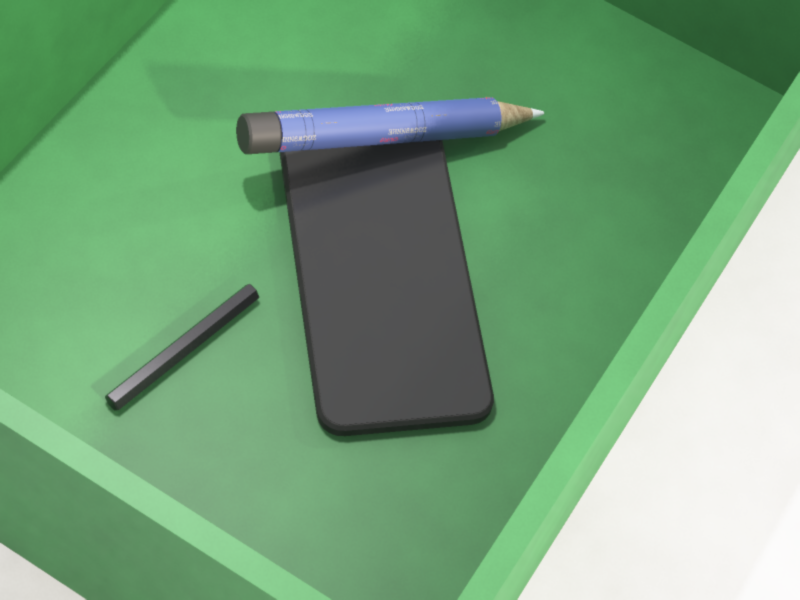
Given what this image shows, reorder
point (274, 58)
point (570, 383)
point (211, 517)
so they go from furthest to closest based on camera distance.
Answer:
point (274, 58) → point (570, 383) → point (211, 517)

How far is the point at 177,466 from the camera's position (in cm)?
67.6

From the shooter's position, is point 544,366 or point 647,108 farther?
point 647,108

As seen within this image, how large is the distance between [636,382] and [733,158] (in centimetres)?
21.3

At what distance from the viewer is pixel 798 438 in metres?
0.716

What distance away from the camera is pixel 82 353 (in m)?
0.698

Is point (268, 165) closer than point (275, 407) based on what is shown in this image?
No

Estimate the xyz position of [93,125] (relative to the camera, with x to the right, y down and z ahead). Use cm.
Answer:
(-13.9, -7.9, 75.8)

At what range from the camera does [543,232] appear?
754 millimetres

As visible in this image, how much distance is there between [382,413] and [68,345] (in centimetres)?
13.4

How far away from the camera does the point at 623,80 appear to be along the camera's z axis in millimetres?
805

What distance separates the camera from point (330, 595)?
65.4cm

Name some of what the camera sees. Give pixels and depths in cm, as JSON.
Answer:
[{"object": "phone", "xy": [385, 289], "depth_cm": 72.0}]

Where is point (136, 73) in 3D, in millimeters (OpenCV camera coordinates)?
(-122, -105, 776)

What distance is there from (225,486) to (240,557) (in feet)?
0.463

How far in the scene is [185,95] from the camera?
77.3 centimetres

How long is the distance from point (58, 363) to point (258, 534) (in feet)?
0.368

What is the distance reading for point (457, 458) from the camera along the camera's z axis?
691 millimetres
